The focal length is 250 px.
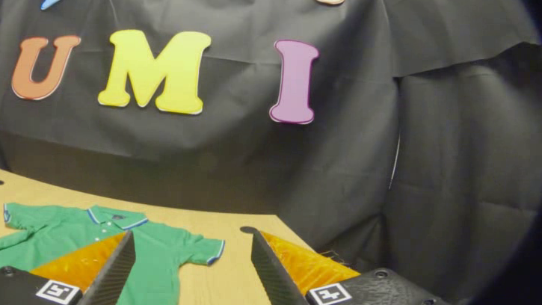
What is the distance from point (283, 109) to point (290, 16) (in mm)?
432

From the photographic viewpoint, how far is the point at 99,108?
1.982 ft

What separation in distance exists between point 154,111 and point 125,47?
0.950ft

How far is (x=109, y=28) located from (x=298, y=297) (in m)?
0.973

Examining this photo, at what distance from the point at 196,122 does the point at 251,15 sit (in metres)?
0.506

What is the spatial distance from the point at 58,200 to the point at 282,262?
0.741 m

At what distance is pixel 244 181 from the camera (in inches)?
30.62

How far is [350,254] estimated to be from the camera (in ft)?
2.801

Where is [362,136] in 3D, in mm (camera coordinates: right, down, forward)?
(341, -57, 831)

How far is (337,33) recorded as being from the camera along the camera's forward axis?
31.41 inches

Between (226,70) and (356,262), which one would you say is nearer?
(226,70)

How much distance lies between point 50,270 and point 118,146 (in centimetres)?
67.6

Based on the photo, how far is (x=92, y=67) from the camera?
0.595 metres

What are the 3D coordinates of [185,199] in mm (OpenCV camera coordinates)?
(-270, 182, 736)

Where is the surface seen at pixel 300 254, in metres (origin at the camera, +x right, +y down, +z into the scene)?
(0.020, 0.064, 0.124)

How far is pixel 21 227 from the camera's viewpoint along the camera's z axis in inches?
11.20

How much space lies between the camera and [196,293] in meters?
0.353

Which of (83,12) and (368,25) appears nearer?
(83,12)

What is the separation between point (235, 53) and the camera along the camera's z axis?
731 mm

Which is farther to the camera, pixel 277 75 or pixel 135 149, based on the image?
pixel 277 75

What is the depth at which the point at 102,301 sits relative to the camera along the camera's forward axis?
0.214 ft
